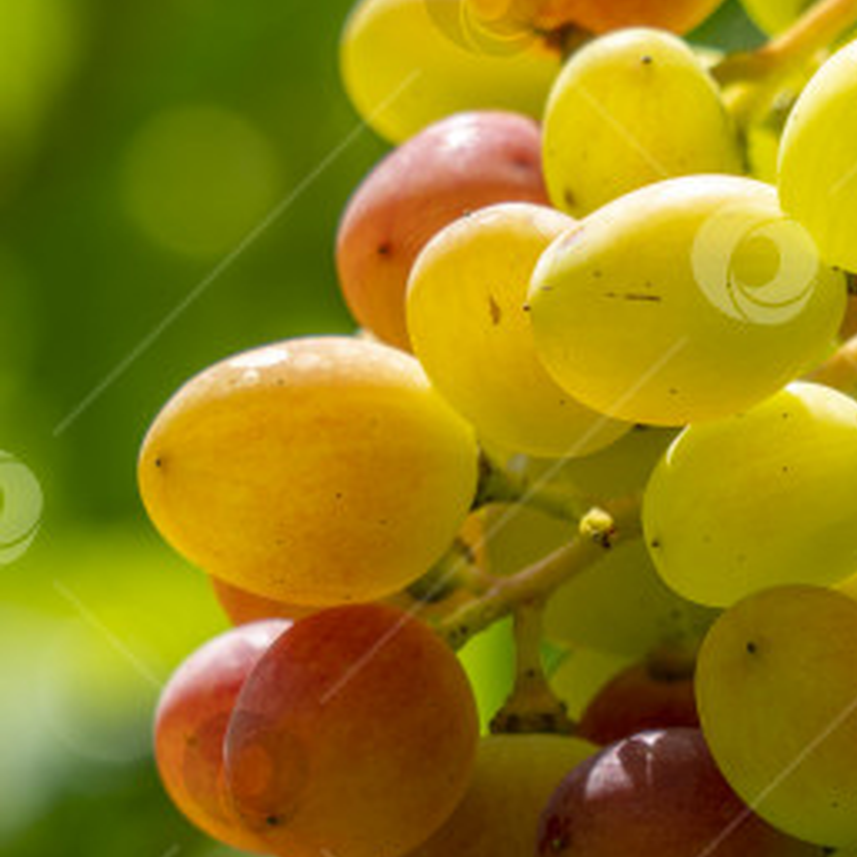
Determine the physical width of the green grape located at x=311, y=471. (in centimetres)
about 1.9 centimetres
